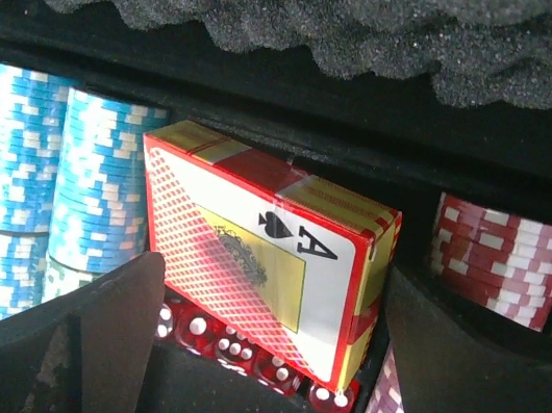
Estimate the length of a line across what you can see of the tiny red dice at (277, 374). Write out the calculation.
True size ≈ 1.9 cm
Edges: (255, 362), (299, 386)
Size in the image = √((299 − 255)² + (386 − 362)²) = 50 px
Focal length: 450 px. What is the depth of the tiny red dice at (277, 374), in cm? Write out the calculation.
Distance from the camera = focal length × true size / size in the image = 450 × 1.9 / 50 = 17.1 cm
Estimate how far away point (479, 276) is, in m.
0.126
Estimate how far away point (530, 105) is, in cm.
11.0
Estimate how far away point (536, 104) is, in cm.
10.8
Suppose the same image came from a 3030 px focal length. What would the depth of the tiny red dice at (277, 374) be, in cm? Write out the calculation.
Distance from the camera = focal length × true size / size in the image = 3030 × 1.9 / 50 = 115.1 cm
